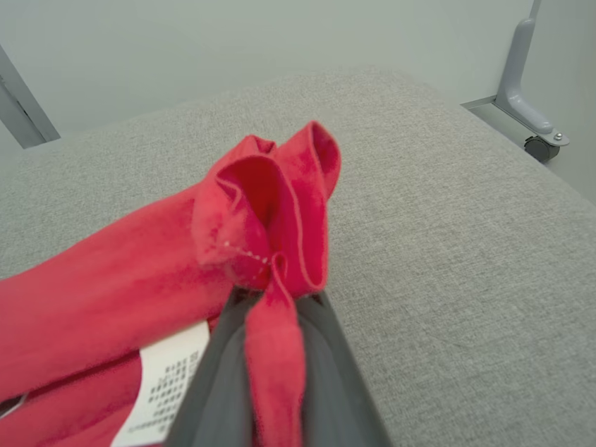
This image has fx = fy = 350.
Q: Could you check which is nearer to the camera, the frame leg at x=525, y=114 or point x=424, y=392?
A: Point x=424, y=392.
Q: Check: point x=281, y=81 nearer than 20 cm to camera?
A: No.
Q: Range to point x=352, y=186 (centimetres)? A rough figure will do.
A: Roughly 24 cm.
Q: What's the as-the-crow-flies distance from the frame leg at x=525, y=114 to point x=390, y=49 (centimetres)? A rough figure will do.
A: Roughly 39 cm.
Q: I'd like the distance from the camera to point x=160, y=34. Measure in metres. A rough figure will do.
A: Roughly 0.55 m.
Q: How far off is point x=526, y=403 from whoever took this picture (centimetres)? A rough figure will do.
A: Roughly 15 cm.
